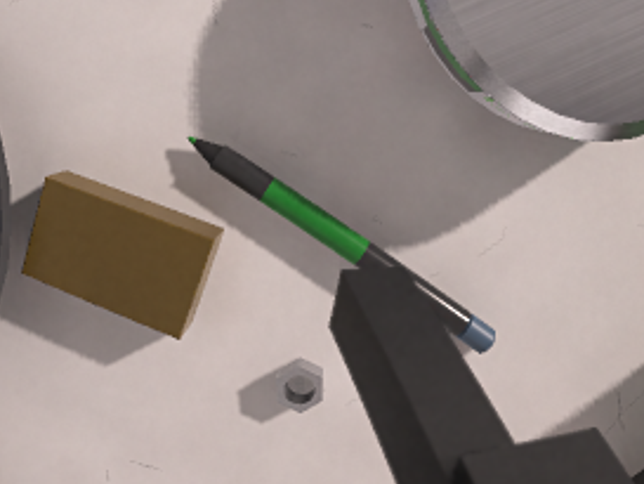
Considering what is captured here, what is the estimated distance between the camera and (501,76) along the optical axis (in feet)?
0.46

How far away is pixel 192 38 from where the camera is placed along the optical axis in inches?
6.87

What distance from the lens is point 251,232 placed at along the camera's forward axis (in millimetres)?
186

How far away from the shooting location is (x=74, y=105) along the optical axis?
0.18m

